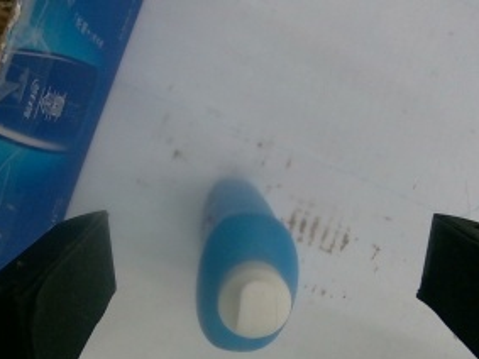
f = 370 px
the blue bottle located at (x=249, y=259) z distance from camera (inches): 7
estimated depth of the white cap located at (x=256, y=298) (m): 0.16
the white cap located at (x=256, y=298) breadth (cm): 3
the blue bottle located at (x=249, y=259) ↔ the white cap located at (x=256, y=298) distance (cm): 2
